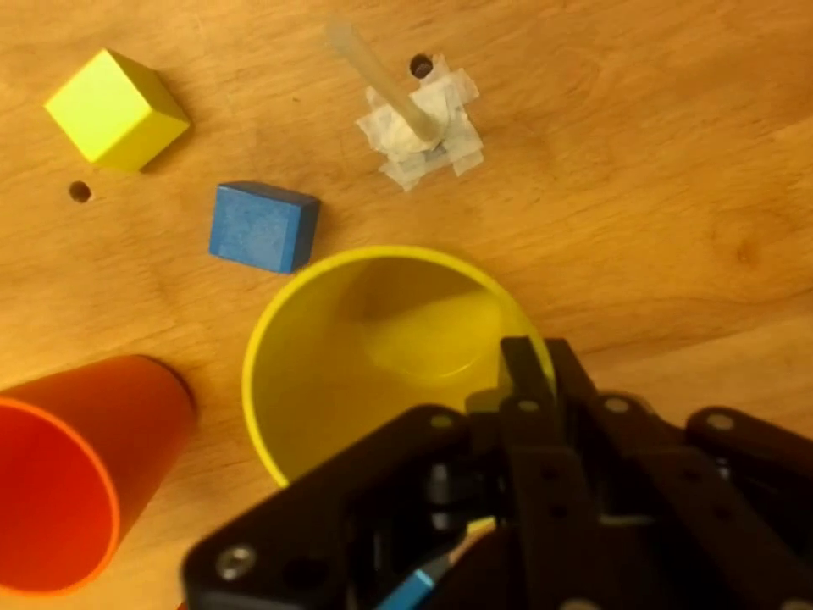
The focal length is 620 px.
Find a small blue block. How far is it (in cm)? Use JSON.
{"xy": [266, 214], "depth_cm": 24.0}
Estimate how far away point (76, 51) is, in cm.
26.1
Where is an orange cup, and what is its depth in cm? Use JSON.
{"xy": [47, 456], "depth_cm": 27.8}
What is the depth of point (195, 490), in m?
0.31
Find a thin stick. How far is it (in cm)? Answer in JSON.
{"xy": [345, 39], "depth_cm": 16.0}
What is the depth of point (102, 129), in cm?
23.8
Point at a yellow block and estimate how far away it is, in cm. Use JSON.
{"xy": [115, 111], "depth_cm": 23.6}
